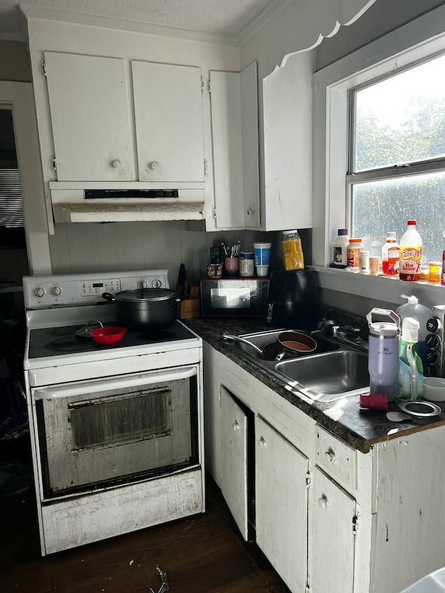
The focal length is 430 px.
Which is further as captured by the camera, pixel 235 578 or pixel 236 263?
pixel 236 263

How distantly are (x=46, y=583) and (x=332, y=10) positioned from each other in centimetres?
240

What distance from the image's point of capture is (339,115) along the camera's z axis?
2029 millimetres

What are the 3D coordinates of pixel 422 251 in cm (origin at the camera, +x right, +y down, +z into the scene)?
(79, -18, 171)

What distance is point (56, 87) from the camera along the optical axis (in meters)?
1.90

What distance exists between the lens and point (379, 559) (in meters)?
1.14

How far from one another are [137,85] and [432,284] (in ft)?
5.08

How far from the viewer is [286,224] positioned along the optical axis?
219 centimetres

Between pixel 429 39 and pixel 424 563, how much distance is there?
1.65 meters

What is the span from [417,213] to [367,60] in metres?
0.64

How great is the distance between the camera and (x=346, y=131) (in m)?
2.05

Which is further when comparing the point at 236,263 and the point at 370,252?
the point at 236,263

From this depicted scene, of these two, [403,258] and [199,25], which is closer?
[403,258]

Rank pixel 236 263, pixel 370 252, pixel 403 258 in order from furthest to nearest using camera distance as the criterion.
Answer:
pixel 236 263 → pixel 370 252 → pixel 403 258

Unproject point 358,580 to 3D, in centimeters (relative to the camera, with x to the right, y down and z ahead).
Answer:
(36, 76, 116)

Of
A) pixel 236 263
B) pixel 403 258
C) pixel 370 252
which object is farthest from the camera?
pixel 236 263

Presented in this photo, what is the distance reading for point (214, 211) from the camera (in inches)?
89.0

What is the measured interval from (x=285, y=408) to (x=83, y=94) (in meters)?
1.61

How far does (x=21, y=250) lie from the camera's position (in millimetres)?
3777

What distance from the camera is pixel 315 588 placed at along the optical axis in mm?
1368

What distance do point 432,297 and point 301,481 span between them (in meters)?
0.79

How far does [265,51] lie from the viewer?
197 centimetres

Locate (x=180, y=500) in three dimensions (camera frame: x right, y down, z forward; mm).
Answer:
(-194, 941, 2004)
